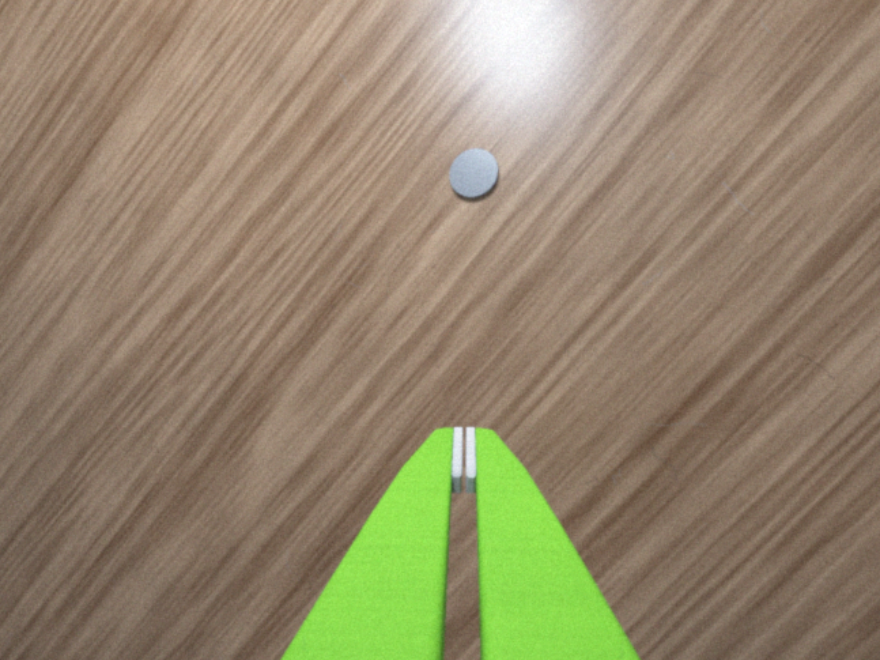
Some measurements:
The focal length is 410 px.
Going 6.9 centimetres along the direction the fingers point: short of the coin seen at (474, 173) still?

Yes.

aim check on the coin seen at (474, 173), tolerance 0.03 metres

No.

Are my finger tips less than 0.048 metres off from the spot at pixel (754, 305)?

No.

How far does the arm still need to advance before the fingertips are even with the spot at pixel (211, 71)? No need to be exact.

Around 16 centimetres.

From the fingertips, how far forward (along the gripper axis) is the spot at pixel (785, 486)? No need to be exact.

Around 2 centimetres.

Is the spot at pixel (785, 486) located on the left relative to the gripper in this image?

No.

